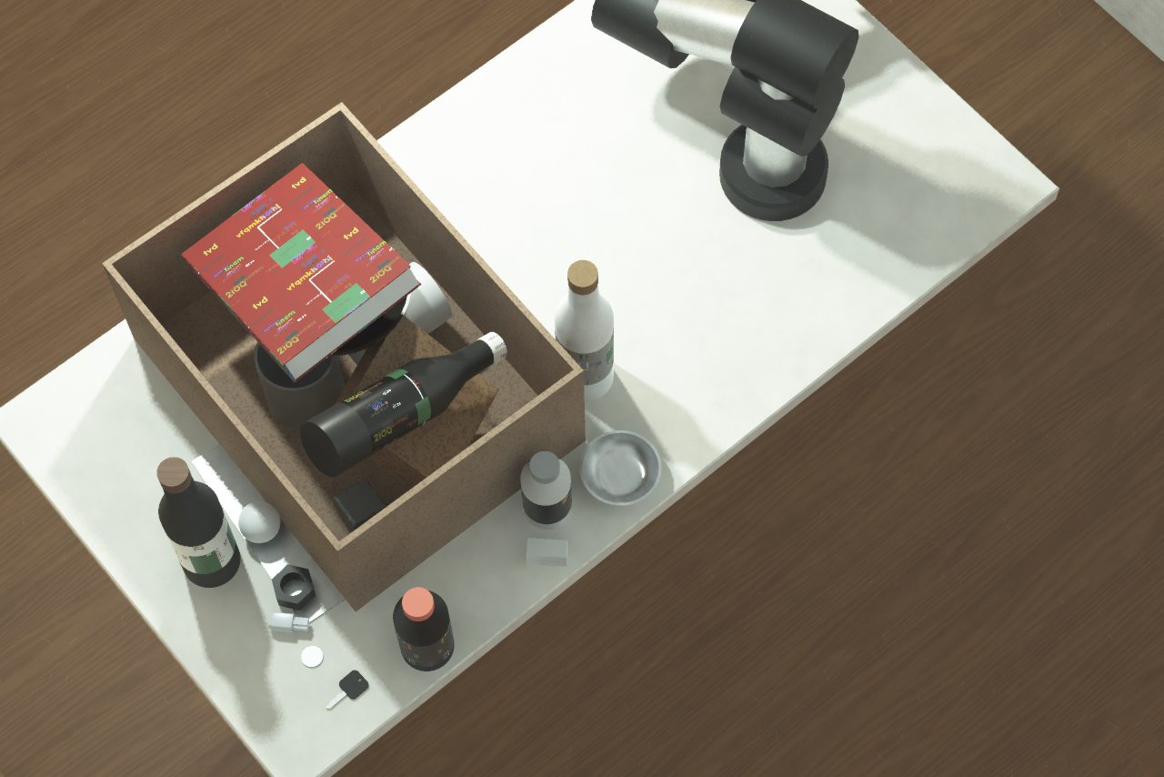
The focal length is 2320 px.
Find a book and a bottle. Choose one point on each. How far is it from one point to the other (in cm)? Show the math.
Book: pixel (300, 271), depth ~ 228.9 cm
Bottle: pixel (394, 406), depth ~ 223.9 cm
Offset in the image plane ~ 16.4 cm
Depth offset = 228.9 - 223.9 = 5.0 cm
Straight-line distance = sqrt(offset in the image plane**2 + depth offset**2) = sqrt(16.4**2 + 5.0**2) = 17.1 cm
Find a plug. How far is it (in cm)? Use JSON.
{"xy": [287, 622], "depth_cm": 232.9}
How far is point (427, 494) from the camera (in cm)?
224.3
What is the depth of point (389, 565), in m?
2.32
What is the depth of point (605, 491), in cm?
239.7
